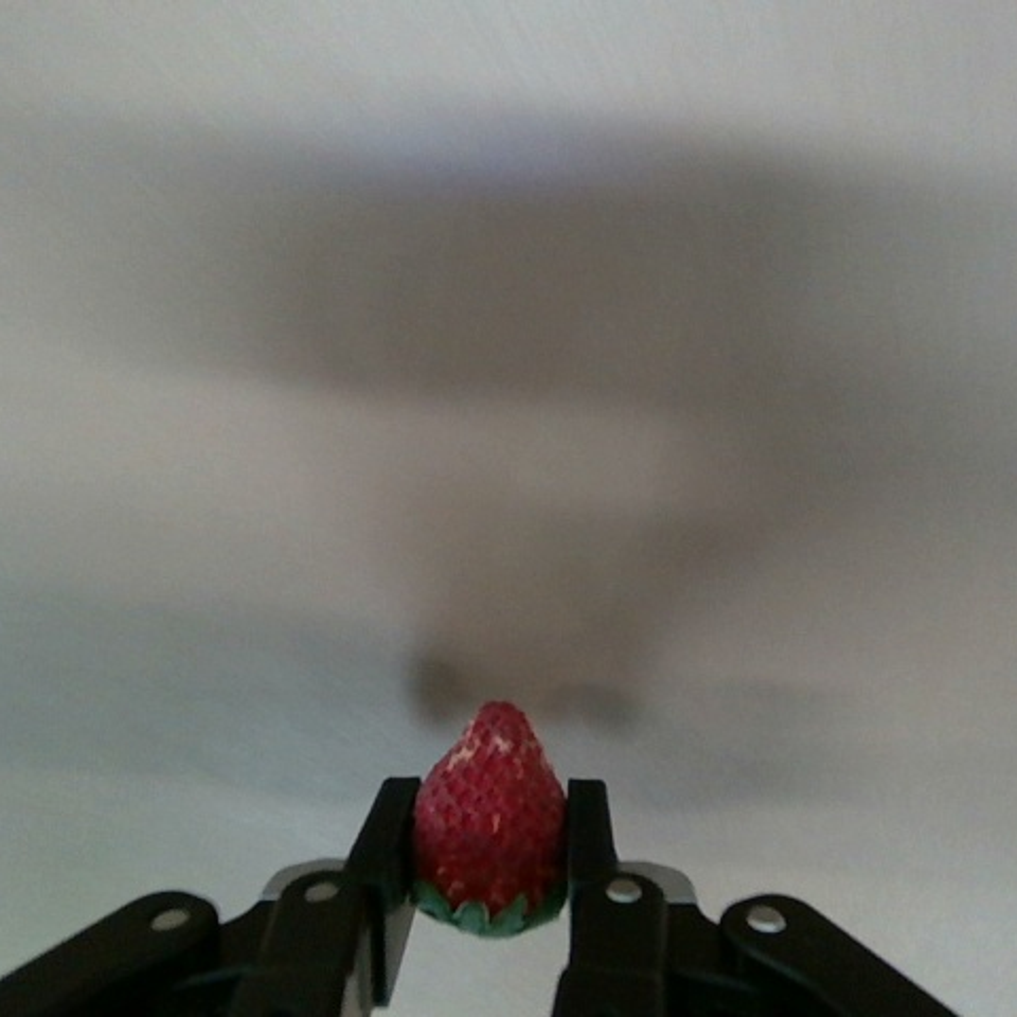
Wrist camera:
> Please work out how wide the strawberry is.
Edge to edge, the strawberry spans 2.5 cm.
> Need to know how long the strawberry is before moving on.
At its longest, the strawberry measures roughly 3.7 cm.
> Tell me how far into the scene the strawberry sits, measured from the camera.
The strawberry is at a depth of 13.2 cm.
